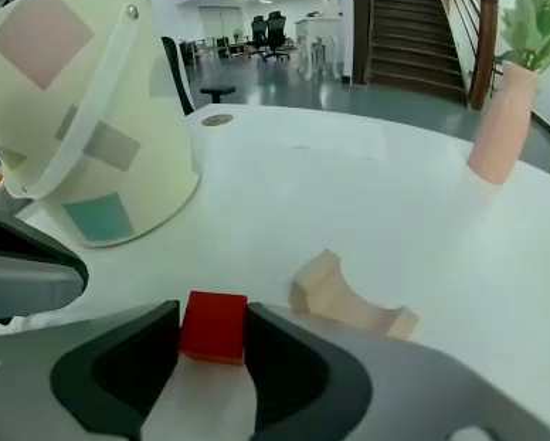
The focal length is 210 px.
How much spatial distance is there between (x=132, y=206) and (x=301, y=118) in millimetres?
293

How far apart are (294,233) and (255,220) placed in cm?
3.3

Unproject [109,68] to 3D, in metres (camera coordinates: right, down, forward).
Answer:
(-0.087, -0.085, 0.078)

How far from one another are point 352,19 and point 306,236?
2680mm

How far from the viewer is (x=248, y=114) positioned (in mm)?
359

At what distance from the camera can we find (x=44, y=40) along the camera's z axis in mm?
43

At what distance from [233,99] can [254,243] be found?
240.1 centimetres

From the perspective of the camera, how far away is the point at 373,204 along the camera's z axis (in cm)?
19.1

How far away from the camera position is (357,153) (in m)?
0.252

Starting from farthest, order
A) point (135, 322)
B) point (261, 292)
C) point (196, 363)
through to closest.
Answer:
point (261, 292), point (196, 363), point (135, 322)

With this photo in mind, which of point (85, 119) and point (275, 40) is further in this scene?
point (275, 40)

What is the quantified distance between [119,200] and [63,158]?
0.051 metres

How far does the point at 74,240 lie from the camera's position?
0.450 ft

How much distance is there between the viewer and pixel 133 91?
9.9cm

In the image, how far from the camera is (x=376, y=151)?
0.256 meters

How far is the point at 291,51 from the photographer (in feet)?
12.740

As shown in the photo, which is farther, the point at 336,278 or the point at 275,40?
the point at 275,40

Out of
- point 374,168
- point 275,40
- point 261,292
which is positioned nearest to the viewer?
point 261,292

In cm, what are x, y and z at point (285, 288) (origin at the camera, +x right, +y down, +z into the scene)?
(0.8, 4.3, 13.8)

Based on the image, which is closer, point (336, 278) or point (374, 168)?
point (336, 278)

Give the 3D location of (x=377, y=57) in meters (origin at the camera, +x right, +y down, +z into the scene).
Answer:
(1.334, -1.853, 2.134)

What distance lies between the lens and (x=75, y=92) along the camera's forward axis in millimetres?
70

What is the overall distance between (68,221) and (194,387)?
0.149 m
